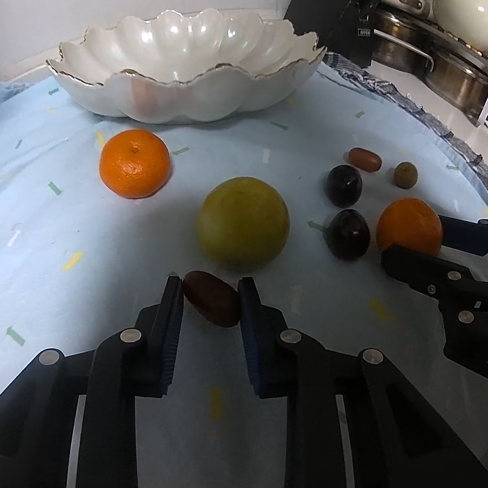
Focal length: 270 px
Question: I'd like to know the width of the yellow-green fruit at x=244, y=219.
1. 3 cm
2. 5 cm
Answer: 2

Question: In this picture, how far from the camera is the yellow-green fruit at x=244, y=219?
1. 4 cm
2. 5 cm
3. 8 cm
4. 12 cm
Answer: 4

